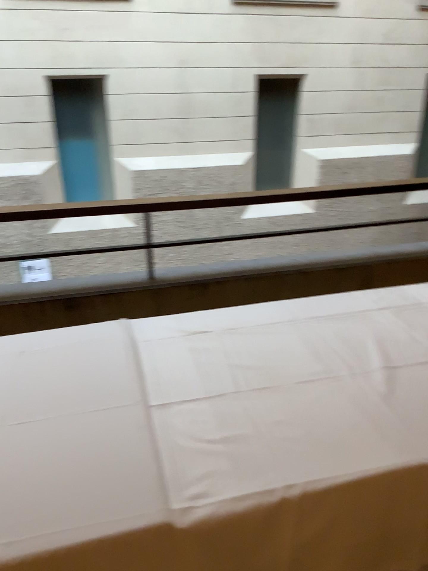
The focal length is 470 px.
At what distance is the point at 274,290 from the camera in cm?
270

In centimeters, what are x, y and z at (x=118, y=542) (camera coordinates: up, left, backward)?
(-49, 18, -89)

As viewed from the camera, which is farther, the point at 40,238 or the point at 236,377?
the point at 40,238

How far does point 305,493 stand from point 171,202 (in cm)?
178

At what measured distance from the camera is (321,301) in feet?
5.78

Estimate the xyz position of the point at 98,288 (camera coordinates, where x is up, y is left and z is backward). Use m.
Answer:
(-0.05, 0.61, -2.51)

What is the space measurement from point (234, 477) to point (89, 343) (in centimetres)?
70

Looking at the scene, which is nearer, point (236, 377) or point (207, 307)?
point (236, 377)

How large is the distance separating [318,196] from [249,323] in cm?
132

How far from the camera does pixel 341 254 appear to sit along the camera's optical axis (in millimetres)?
2939

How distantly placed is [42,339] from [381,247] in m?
2.19

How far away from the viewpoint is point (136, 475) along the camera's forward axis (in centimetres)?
101

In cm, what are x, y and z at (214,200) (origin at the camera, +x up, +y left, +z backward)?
(42, 0, -255)

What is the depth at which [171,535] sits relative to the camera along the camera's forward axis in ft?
3.01

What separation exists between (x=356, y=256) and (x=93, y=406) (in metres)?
2.15

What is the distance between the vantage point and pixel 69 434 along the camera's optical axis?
112 cm

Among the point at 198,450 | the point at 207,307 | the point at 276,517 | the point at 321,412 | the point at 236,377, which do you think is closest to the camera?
the point at 276,517

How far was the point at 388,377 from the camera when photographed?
1333 mm

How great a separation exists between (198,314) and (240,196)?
43.6 inches

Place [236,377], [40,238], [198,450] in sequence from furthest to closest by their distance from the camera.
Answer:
1. [40,238]
2. [236,377]
3. [198,450]

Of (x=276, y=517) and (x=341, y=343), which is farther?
(x=341, y=343)

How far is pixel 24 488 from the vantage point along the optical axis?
3.21 feet

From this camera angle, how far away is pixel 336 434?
1121 mm
